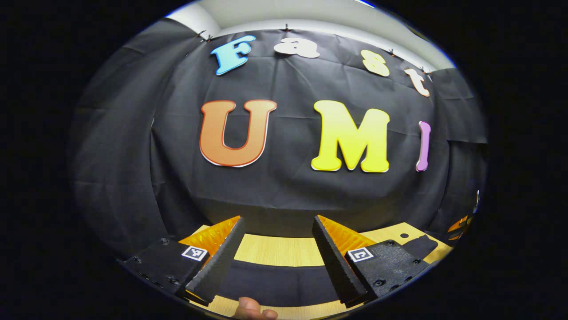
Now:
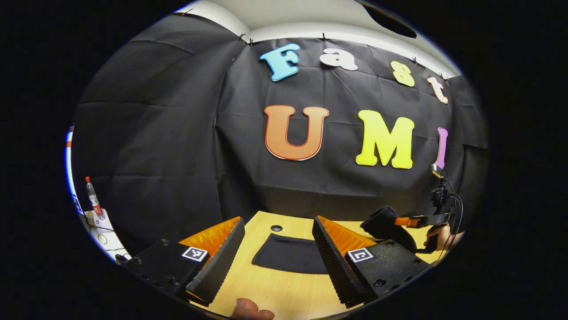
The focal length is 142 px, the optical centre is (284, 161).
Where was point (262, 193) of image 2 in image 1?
[201, 205]
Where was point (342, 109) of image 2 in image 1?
[294, 100]
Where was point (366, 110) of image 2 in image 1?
[325, 100]
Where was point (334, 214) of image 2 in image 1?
[290, 232]
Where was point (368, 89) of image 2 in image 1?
[330, 77]
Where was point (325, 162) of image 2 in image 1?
[271, 168]
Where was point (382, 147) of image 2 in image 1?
[348, 147]
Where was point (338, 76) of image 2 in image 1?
[293, 64]
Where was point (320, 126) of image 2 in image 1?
[264, 122]
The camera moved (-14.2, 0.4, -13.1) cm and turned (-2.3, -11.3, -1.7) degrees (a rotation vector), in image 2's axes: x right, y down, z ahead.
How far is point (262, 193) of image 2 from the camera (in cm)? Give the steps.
Same point in image 1: (201, 205)
Lens distortion: too large to triangulate
Estimated depth ≈ 70.1 cm
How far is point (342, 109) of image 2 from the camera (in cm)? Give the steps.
Same point in image 1: (294, 100)
Lens distortion: too large to triangulate
Estimated depth ≈ 61.0 cm
